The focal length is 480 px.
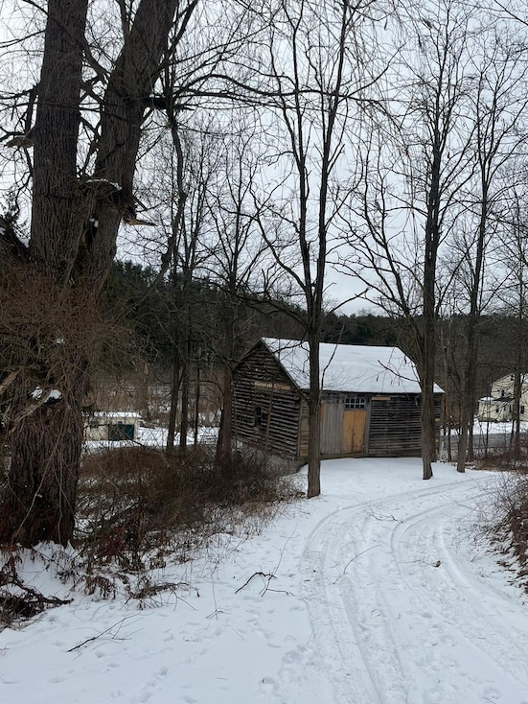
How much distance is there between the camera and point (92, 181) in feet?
19.0

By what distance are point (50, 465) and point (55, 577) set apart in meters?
1.30

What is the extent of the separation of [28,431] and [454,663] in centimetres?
515

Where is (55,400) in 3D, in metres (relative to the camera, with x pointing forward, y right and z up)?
(5.82, -2.50, -0.59)

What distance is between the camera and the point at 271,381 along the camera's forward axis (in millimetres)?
20942

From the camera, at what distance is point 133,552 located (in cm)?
653

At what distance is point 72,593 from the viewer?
5.43 m

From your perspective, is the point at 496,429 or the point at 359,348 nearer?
the point at 359,348

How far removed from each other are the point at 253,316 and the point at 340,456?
7147 millimetres

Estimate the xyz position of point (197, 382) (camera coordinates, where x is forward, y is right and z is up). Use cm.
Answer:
(1824, -249, -116)

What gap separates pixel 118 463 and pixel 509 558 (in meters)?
7.02

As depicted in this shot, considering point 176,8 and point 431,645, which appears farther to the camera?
point 176,8

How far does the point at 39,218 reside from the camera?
6.07 meters

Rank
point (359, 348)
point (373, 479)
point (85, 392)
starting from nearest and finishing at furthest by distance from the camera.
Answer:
1. point (85, 392)
2. point (373, 479)
3. point (359, 348)

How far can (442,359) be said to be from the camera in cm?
2918

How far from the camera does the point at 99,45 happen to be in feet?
18.2

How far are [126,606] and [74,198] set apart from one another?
4.81 meters

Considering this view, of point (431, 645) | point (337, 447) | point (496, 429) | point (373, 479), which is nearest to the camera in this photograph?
point (431, 645)

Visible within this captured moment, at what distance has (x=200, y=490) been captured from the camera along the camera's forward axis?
34.7ft

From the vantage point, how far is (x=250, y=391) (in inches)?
924

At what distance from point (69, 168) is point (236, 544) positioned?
5809 millimetres

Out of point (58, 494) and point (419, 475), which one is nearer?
point (58, 494)

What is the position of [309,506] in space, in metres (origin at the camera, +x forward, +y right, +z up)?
(10.37, 1.01, -3.39)
